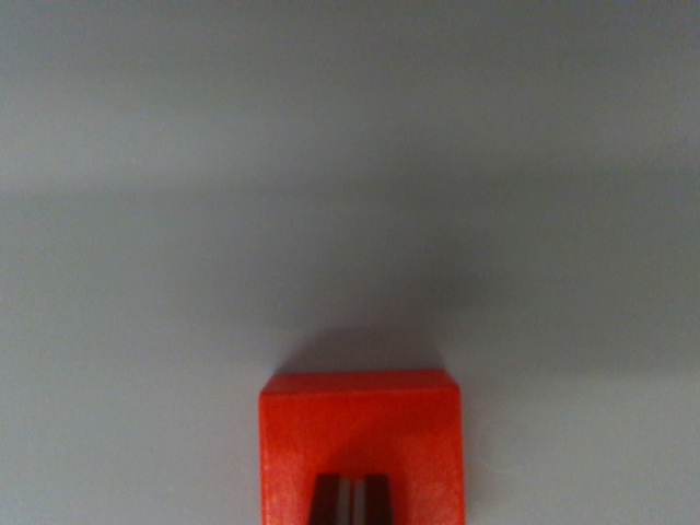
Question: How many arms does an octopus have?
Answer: An octopus has eight arms.

Question: need distance the red block near (361, 427) to the point at (182, 161)
Report lengths in centimeters. Answer in JSON.
Answer: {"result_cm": 7.6}

Question: Report the depth value at the point at (182, 161). Report lengths in centimeters. Answer in JSON.
Answer: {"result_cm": 16.3}

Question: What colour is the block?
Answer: The block is red.

Question: What distance is the point at (269, 112) from the camera at? Report lengths in centimeters. Answer in JSON.
Answer: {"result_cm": 16.2}

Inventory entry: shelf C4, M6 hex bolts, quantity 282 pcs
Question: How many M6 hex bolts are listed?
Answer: The entry lists 282 pieces.

Question: Please report the distance between the lens and the red block near (361, 427). Report lengths in centimeters. Answer in JSON.
Answer: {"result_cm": 14.7}

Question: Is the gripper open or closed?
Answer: The gripper looks closed, or very nearly so.

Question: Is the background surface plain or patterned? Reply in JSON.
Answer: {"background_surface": "plain"}

